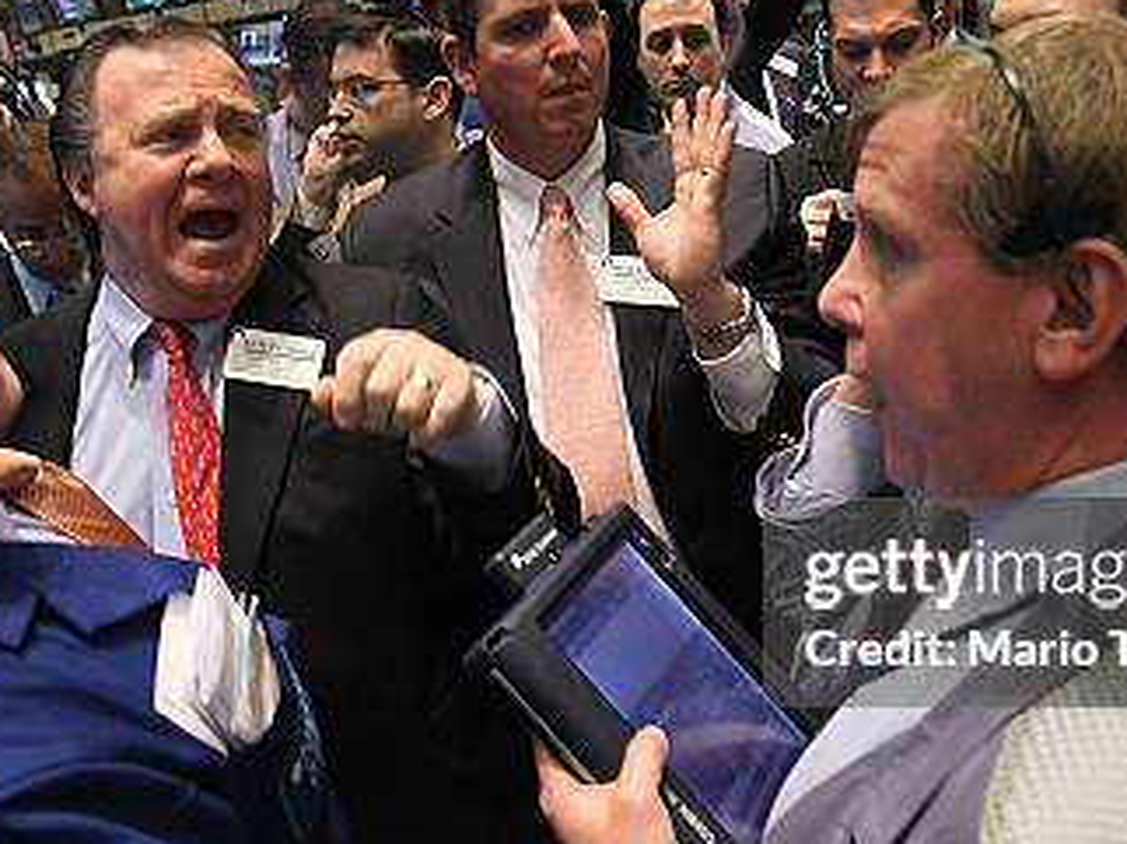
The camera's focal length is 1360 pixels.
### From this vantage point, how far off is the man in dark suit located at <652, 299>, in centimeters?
141.2

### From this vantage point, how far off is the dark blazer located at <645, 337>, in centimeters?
141.0

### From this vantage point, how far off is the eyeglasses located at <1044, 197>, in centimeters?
76.5

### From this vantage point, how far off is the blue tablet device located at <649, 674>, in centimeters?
89.7

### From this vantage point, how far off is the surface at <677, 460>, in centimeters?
138.1

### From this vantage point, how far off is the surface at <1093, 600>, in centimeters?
73.8

